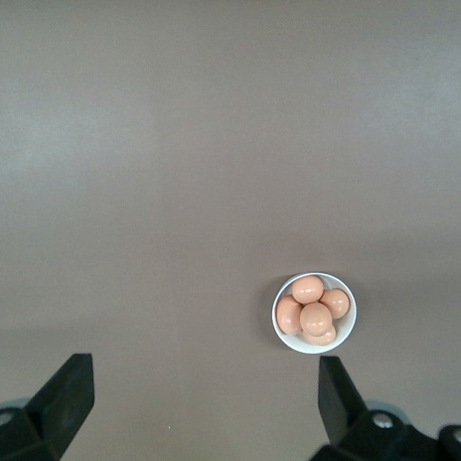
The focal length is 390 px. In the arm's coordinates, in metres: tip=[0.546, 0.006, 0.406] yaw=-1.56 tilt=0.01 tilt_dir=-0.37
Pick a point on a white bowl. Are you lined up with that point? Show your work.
White bowl: at (344, 324)
Spot straight below the gripper: (224, 234)
Offset right in the picture ≈ 0.170 m
Offset up in the picture ≈ -0.129 m
Picture right, in the arm's axes = (cos(yaw), sin(yaw)) = (cos(-1.56), sin(-1.56)) = (0.011, -1.000)
Picture up, in the arm's axes = (-sin(yaw), cos(yaw)) = (1.000, 0.011)
Move = offset right × picture right + offset up × picture up = 0.170 × (0.011, -1.000) + (-0.129) × (1.000, 0.011) = (-0.127, -0.171) m
New position = tip + move = (0.546, 0.006) + (-0.127, -0.171) = (0.419, -0.165) m
Distance to move = √((-0.127)² + (-0.171)²) = 0.213 m
Lined up (within 0.02 m)? 0.213 ≥ 0.02, so no
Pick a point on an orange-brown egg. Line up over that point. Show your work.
Orange-brown egg: at (288, 309)
Spot straight below the gripper: (224, 234)
Offset right in the picture ≈ 0.089 m
Offset up in the picture ≈ -0.103 m
Picture right, in the arm's axes = (cos(yaw), sin(yaw)) = (cos(-1.56), sin(-1.56)) = (0.011, -1.000)
Picture up, in the arm's axes = (-sin(yaw), cos(yaw)) = (1.000, 0.011)
Move = offset right × picture right + offset up × picture up = 0.089 × (0.011, -1.000) + (-0.103) × (1.000, 0.011) = (-0.102, -0.090) m
New position = tip + move = (0.546, 0.006) + (-0.102, -0.090) = (0.444, -0.084) m
Distance to move = √((-0.102)² + (-0.090)²) = 0.136 m
Lined up before moving (within 0.02 m)? 0.136 ≥ 0.02, so no
